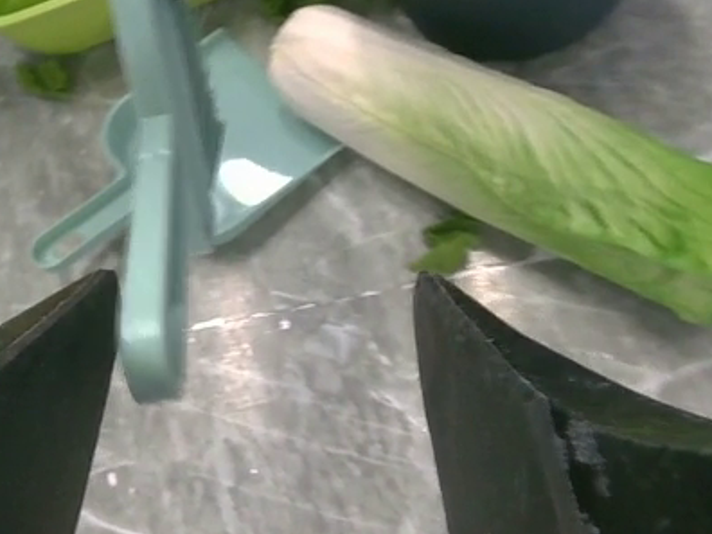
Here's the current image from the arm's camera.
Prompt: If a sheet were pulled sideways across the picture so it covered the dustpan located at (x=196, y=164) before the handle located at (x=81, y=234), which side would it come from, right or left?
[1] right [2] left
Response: [1] right

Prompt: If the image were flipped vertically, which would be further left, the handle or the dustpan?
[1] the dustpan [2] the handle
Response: [2] the handle

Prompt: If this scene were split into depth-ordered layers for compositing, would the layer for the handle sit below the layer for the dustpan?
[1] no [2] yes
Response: [2] yes

